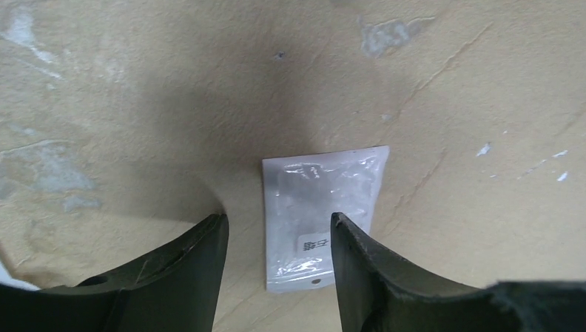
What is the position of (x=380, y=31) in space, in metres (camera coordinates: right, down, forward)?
(0.032, -0.050, 0.117)

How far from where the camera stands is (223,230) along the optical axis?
13.6 centimetres

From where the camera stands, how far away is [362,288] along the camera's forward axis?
0.08 m

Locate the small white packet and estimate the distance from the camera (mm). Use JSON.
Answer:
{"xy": [317, 208], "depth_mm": 157}

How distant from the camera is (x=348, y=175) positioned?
15.1 centimetres

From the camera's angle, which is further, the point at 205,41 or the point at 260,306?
the point at 260,306

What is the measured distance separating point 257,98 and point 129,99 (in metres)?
0.04

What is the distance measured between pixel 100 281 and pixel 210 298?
1.97 inches

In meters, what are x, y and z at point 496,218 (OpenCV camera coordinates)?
(0.129, 0.033, 0.198)

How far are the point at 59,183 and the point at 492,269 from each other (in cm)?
27.3

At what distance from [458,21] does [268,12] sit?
73mm

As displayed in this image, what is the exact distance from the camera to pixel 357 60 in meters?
0.12

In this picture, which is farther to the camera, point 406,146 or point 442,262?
point 442,262

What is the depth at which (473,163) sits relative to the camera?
166mm

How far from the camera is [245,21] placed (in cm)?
10.5

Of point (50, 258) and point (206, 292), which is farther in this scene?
point (50, 258)

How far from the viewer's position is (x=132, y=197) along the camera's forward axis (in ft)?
0.44

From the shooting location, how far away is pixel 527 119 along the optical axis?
0.514ft
